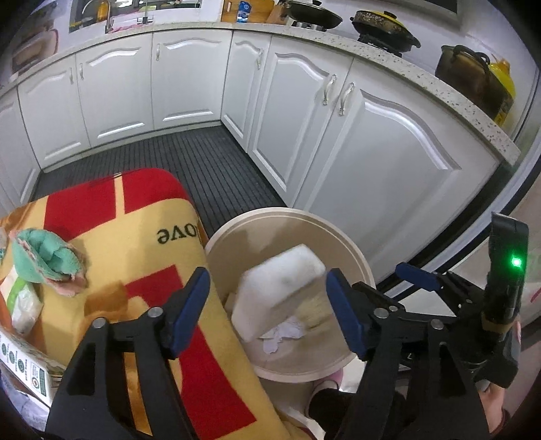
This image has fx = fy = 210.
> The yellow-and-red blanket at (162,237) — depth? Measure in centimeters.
Roughly 19.4 cm from the viewpoint.
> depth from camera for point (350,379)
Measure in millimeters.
Looks like 486 mm.
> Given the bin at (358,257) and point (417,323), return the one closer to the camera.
Point (417,323).
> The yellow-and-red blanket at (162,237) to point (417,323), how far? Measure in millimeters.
Somewhere around 217 mm.
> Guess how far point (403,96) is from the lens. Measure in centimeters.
I'd say 33.5 cm.
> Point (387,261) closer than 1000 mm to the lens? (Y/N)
Y
